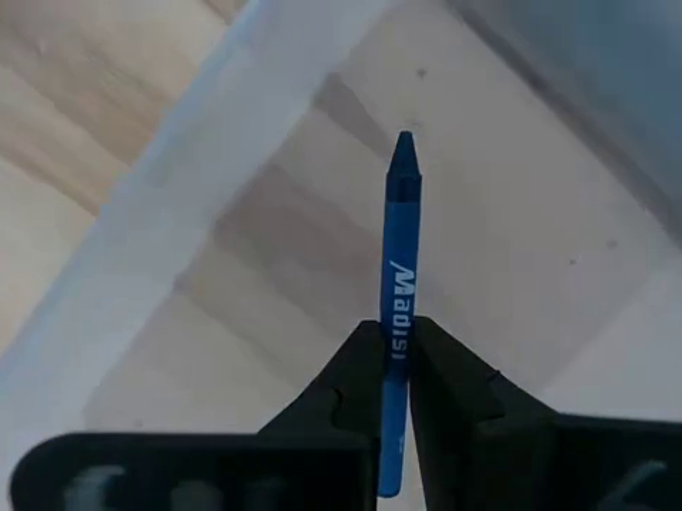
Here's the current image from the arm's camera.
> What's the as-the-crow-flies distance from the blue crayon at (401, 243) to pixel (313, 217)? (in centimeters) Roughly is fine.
approximately 4 cm
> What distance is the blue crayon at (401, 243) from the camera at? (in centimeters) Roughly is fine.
approximately 9 cm
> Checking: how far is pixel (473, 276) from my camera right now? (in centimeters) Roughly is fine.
approximately 14 cm
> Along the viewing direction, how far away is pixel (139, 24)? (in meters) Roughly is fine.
approximately 0.12 m
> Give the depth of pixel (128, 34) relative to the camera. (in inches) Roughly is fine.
approximately 5 in
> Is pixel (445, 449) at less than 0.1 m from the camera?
yes
